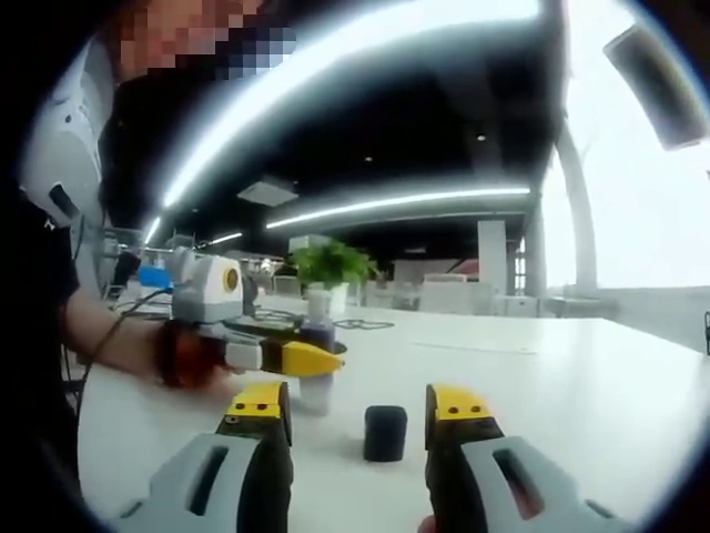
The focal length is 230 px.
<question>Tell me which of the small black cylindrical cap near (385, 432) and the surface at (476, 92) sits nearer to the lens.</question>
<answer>The small black cylindrical cap near (385, 432).</answer>
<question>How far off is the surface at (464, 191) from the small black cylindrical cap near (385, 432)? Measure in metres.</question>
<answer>4.28 metres.</answer>
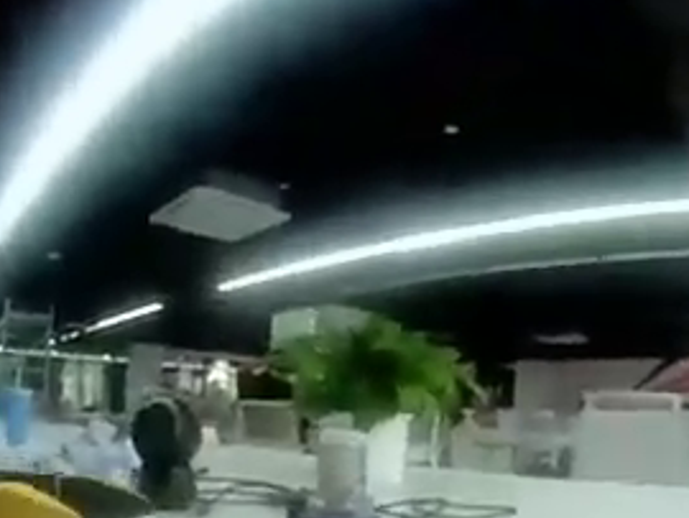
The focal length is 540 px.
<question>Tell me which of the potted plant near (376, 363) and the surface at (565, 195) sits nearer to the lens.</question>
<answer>The potted plant near (376, 363).</answer>
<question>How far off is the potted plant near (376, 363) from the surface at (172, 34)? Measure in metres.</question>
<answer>2.55 metres.</answer>
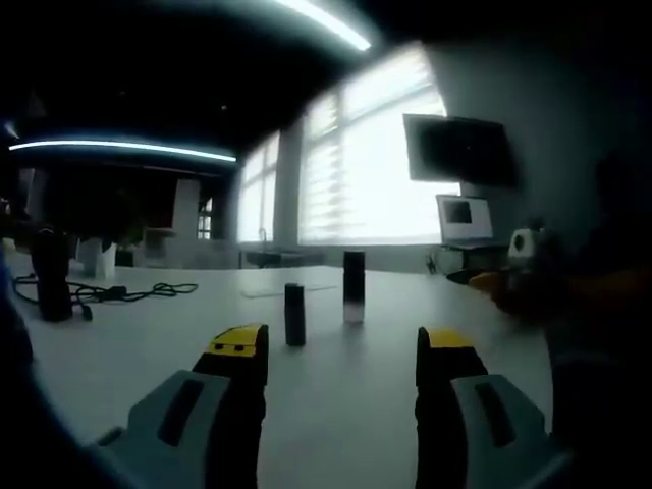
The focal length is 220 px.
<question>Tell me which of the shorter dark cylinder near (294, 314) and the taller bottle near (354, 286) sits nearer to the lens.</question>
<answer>The shorter dark cylinder.</answer>
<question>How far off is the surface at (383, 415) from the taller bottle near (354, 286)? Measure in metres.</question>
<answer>0.24 metres.</answer>
